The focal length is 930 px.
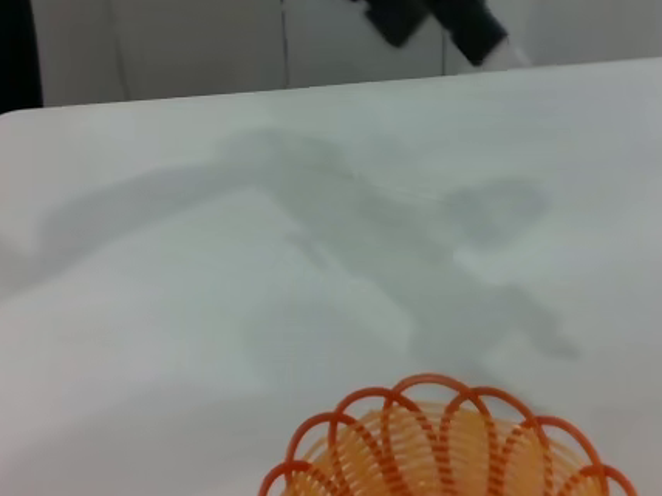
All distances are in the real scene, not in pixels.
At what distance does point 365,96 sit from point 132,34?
71.2cm

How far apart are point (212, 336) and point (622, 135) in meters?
0.373

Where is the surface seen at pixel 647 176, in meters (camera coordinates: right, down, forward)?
(0.220, -0.050, 0.648)

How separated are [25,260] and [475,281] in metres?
0.268

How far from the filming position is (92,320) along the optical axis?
51.6cm

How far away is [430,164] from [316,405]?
0.266 m

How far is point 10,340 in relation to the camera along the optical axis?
50.3 centimetres

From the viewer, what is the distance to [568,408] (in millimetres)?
448

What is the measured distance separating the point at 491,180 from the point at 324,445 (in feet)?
1.062

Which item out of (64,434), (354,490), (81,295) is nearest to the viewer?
(354,490)

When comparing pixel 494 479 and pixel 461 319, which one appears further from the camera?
pixel 461 319

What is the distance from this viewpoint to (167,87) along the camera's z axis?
1436mm

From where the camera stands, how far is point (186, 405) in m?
0.456

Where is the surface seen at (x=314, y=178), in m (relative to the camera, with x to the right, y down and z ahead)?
(-0.011, -0.048, 0.652)

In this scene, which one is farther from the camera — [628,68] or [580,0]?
[580,0]

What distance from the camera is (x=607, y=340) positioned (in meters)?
0.492

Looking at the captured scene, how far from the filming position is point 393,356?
0.484 meters

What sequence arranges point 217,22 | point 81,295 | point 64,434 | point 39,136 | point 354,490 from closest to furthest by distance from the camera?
1. point 354,490
2. point 64,434
3. point 81,295
4. point 39,136
5. point 217,22

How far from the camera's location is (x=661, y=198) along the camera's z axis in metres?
0.620

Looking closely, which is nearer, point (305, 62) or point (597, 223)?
point (597, 223)

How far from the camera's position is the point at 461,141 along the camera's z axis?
2.295 ft

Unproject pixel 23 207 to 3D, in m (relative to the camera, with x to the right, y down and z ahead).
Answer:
(-0.200, -0.026, 0.623)

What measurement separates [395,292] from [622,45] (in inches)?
22.64
